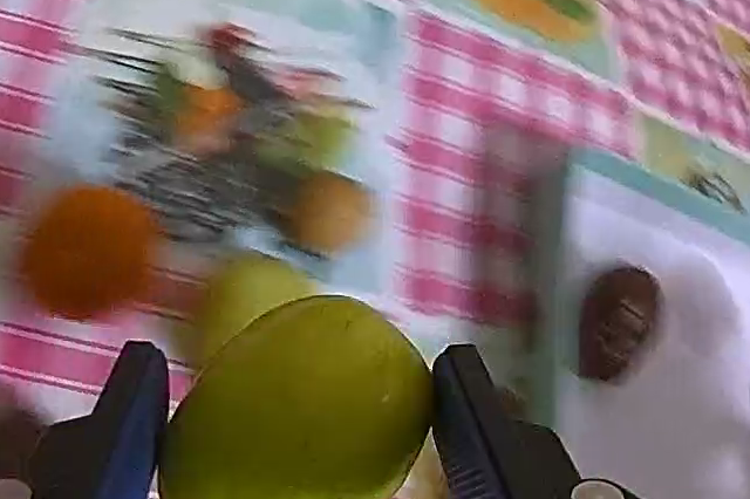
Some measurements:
(1) Is the pixel column number of the mandarin at pixel 89,251 lower than that of the image's centre column?
Solution: Yes.
(2) Someone sees this photo directly on a screen. Which half, left or right, should they look at to find the mandarin at pixel 89,251?
Solution: Left.
(3) If the image is read out row by row starting from the top, is the green pear reached before the mandarin at pixel 89,251?
Solution: No.
(4) Taking image rows numbered from the bottom, is the row of the mandarin at pixel 89,251 minus the row of the green pear negative or positive?
Solution: Positive.
